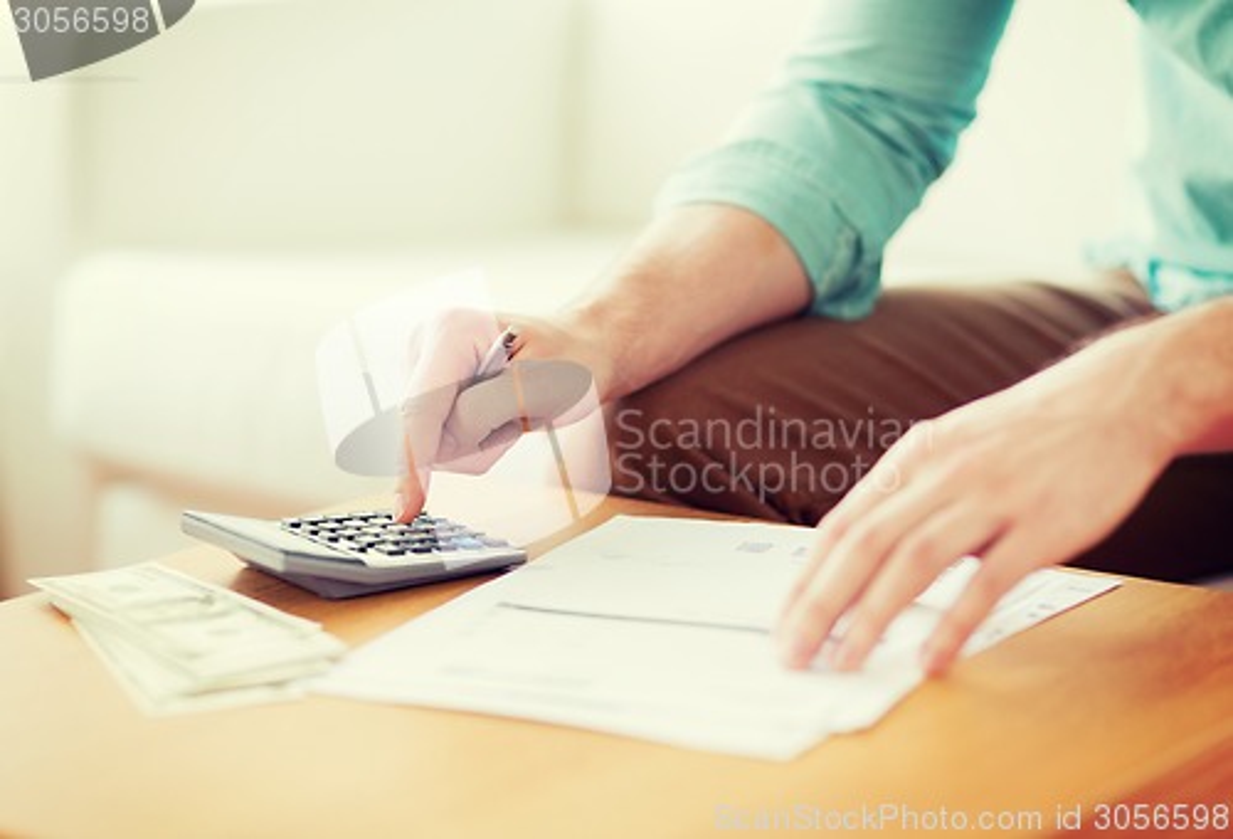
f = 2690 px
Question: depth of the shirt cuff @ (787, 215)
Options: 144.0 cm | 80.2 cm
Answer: 144.0 cm

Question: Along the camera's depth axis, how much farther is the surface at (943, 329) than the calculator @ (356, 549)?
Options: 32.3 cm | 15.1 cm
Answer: 32.3 cm

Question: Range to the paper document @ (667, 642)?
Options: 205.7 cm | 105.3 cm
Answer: 105.3 cm

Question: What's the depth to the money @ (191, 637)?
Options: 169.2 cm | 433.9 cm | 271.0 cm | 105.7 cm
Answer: 105.7 cm

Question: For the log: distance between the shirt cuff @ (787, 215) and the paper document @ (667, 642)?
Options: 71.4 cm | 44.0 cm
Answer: 44.0 cm

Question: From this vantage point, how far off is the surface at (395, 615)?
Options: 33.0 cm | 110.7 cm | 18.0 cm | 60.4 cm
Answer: 110.7 cm

